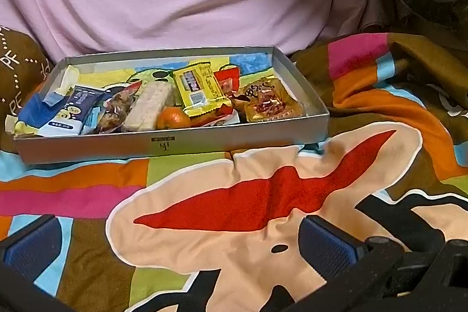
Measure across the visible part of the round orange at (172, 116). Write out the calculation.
True size: about 3.3 cm
Endpoints: (157, 118), (187, 116)
Size in the image = sqrt((187 - 157)^2 + (118 - 116)^2) = 30 px
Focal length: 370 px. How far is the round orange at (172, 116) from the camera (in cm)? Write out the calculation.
Depth = focal length * true size / size in the image = 370 * 3.3 / 30 = 40.7 cm
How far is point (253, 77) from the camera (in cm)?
56.0
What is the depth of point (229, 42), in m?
0.610
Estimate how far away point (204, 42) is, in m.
0.611
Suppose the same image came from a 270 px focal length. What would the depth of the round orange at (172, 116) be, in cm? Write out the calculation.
Depth = focal length * true size / size in the image = 270 * 3.3 / 30 = 29.7 cm
